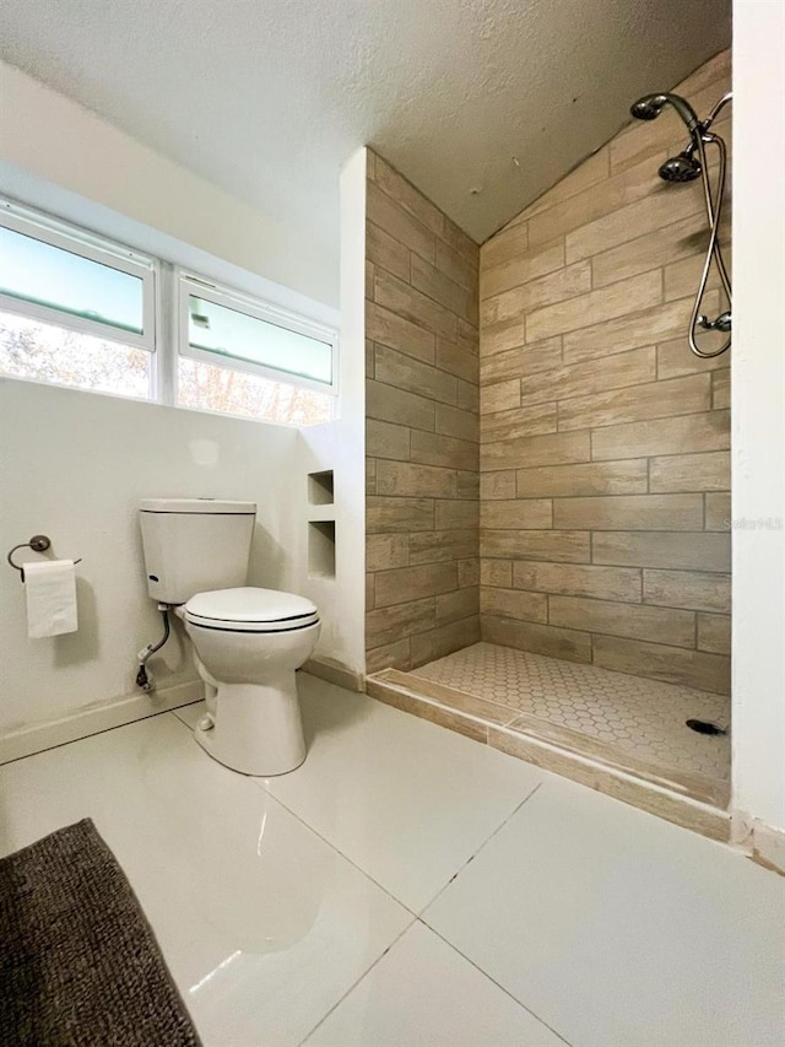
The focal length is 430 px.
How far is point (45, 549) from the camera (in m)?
1.275
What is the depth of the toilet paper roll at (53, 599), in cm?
122.4
